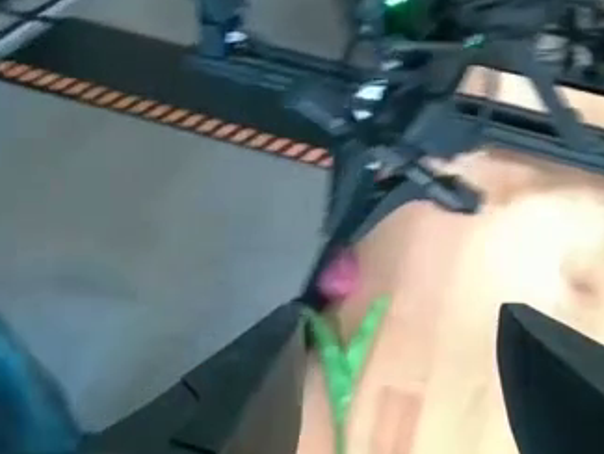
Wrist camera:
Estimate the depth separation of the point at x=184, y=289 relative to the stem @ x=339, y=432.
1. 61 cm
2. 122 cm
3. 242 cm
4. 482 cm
2. 122 cm
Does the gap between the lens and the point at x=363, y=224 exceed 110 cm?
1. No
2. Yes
1. No
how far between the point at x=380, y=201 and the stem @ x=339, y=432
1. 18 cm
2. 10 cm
1. 18 cm
